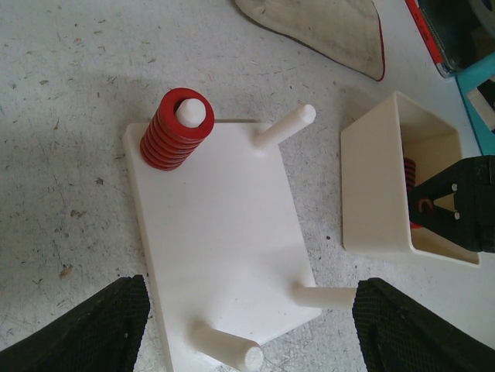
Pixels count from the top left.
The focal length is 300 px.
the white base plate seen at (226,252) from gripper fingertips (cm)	11.0
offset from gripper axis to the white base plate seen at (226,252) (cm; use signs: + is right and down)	(-1.9, 5.4)
